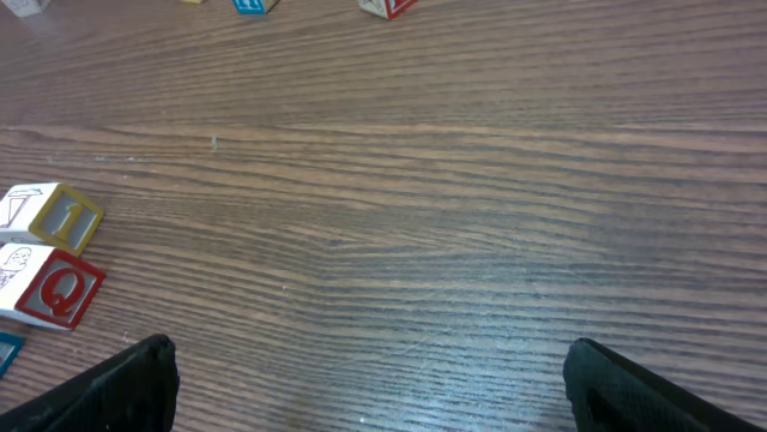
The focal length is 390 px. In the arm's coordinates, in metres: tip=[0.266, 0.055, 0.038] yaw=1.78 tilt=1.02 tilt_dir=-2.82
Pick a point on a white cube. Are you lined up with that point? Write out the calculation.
White cube: at (49, 281)
Where the gripper would land, going straight down: (406, 392)
Gap right in the picture ~ -0.153 m
Gap up in the picture ~ 0.044 m
Picture right, in the arm's axes = (cos(yaw), sin(yaw)) = (cos(1.78), sin(1.78)) = (-0.208, 0.978)
Picture up, in the arm's axes = (-sin(yaw), cos(yaw)) = (-0.978, -0.208)
Move = gap right * picture right + gap up * picture up = -0.153 * (-0.208, 0.978) + 0.044 * (-0.978, -0.208) = (-0.011, -0.159) m
New position = tip + move = (0.266, 0.055) + (-0.011, -0.159) = (0.255, -0.104) m
Length of the move = sqrt((-0.011)**2 + (-0.159)**2) = 0.159 m
Lined up (within 0.02 m)? 0.159 >= 0.02, so no
